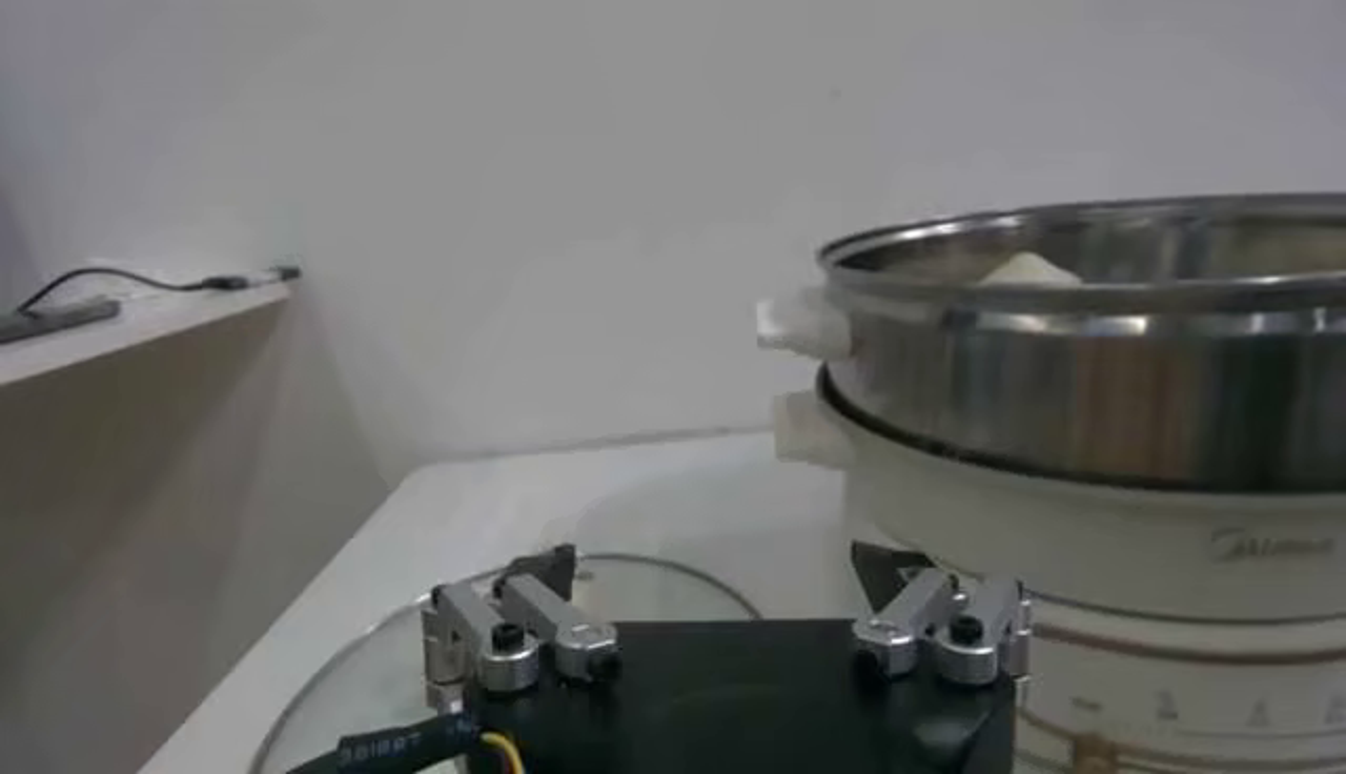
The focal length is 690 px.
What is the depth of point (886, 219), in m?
0.664
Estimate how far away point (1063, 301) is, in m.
0.238
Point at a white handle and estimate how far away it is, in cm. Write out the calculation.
Position in the image: (802, 322)
Edges: (758, 323), (848, 323)
Apparent span = 848 − 758 = 90 px
Actual span ≈ 4.8 cm
Depth = focal length × actual span ÷ apparent span = 690 × 4.8 ÷ 90 = 36.8 cm
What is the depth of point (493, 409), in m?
0.739
